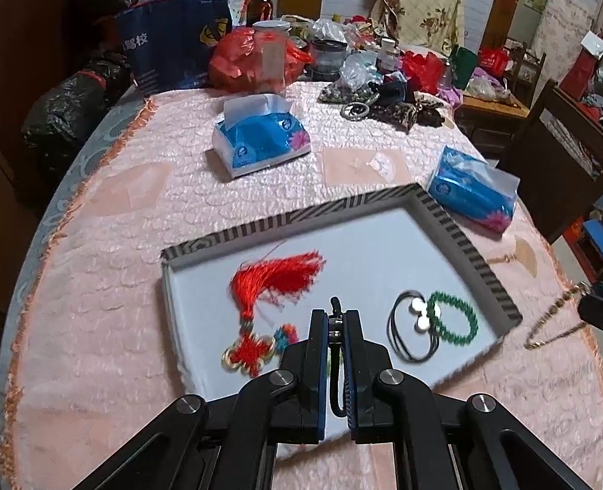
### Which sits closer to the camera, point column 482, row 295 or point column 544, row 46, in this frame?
point column 482, row 295

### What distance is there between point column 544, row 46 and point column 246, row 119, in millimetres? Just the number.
3667

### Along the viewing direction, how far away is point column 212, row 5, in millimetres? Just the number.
521

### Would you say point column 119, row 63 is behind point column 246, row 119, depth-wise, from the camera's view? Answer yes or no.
Yes

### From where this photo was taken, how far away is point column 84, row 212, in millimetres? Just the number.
377

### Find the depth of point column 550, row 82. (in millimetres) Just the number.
598

